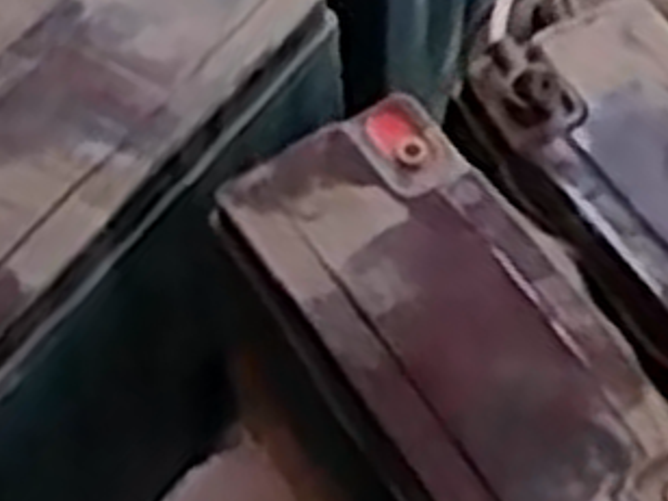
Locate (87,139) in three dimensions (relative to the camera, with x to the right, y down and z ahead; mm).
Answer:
(-72, -33, 501)

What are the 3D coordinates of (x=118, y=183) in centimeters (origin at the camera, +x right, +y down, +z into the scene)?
(-6.2, -2.0, 49.2)

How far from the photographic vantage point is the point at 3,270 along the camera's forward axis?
0.47m

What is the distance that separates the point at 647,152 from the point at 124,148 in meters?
0.16

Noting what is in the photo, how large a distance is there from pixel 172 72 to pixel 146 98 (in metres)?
0.01

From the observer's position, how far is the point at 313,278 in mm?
473

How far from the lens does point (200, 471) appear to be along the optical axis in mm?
603

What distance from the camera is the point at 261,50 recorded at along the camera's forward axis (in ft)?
1.72

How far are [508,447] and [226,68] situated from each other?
6.09 inches

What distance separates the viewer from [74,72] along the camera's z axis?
1.703 feet

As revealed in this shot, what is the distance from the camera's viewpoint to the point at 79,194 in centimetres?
48.7

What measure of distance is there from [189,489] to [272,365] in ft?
0.38

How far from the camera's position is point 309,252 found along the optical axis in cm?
47.8

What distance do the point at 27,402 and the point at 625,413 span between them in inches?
6.69

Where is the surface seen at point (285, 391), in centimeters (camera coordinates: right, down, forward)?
(-1.4, 4.2, 49.8)

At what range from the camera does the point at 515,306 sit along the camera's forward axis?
0.47 m

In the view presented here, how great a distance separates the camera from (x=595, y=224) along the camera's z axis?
0.49 metres

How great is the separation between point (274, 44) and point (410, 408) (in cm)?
13.8
